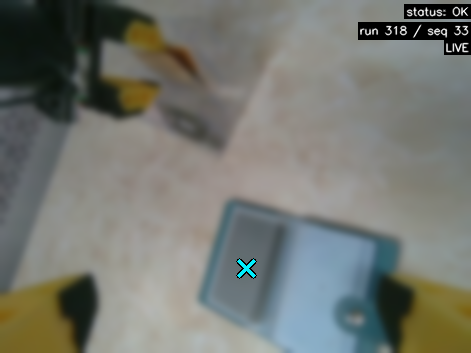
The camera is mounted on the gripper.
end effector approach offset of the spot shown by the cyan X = 129 mm.
